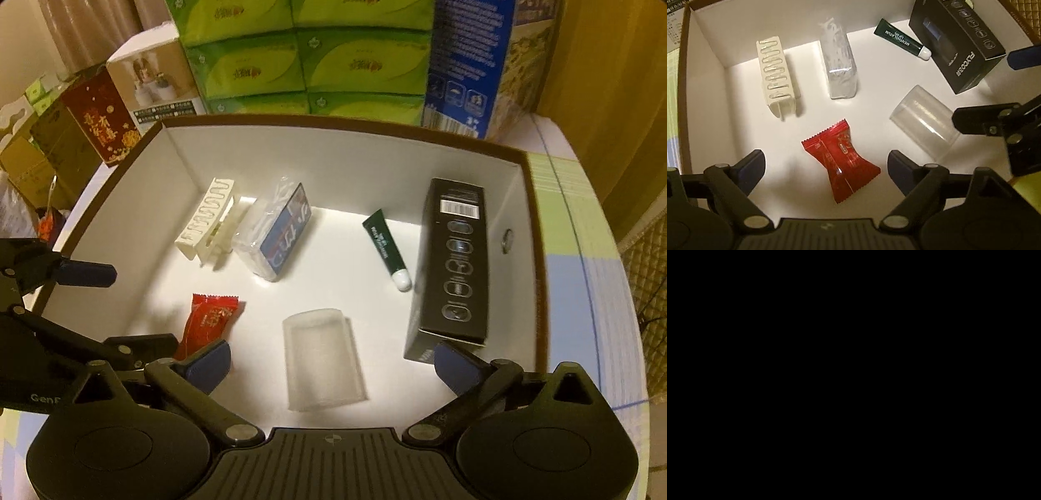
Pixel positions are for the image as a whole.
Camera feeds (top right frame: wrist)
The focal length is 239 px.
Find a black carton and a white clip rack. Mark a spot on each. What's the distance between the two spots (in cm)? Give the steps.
Black carton: pixel (955, 36), depth ≈ 23.8 cm
White clip rack: pixel (777, 77), depth ≈ 23.7 cm
Gap across the image ≈ 20.5 cm
Depth gap = 23.8 - 23.7 = 0.1 cm
Straight-line distance = √(gap across the image² + depth gap²) = √(20.5² + 0.1²) = 20.5 cm
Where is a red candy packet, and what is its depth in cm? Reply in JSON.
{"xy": [840, 164], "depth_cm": 22.0}
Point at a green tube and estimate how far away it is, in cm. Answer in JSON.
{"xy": [901, 39], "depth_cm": 29.9}
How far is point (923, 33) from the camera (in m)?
0.299
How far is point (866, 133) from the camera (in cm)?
25.4
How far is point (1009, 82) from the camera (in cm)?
23.7
